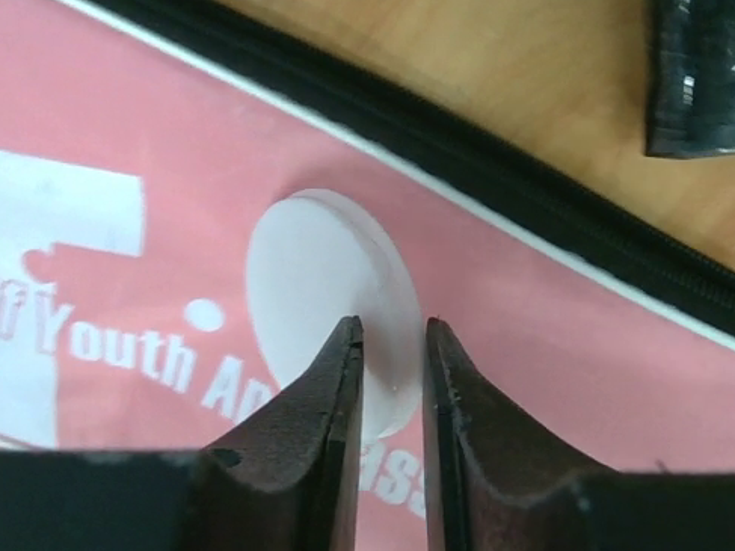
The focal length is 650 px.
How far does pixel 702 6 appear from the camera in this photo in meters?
0.116

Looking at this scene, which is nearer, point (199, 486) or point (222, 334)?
point (199, 486)

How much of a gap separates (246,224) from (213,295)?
0.025m

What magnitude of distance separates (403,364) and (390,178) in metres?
0.044

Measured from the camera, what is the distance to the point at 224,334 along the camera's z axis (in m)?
0.188

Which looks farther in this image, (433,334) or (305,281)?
(305,281)

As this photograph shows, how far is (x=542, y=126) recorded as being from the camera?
0.155 meters

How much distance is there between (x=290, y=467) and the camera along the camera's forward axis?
0.072 metres

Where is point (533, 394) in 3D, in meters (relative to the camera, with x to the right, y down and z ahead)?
(0.041, 0.030, 0.161)

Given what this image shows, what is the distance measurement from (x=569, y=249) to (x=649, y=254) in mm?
18

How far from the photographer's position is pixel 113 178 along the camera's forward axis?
18.2 cm

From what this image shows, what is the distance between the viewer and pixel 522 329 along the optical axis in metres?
0.157

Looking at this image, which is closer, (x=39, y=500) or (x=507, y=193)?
(x=39, y=500)

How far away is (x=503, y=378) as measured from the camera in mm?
163

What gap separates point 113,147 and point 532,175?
0.110 metres

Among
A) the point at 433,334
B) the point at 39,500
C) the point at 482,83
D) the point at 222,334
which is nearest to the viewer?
the point at 39,500

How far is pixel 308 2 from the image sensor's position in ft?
0.543

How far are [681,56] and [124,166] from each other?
140 millimetres

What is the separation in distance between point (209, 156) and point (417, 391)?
0.080 metres

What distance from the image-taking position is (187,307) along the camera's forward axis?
18.9cm

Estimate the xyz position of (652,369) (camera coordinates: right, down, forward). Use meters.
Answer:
(0.066, 0.022, 0.148)

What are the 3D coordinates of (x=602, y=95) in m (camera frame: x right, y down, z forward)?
(0.055, -0.042, 0.148)

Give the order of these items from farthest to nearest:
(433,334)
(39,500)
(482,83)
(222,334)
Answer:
(222,334) → (482,83) → (433,334) → (39,500)
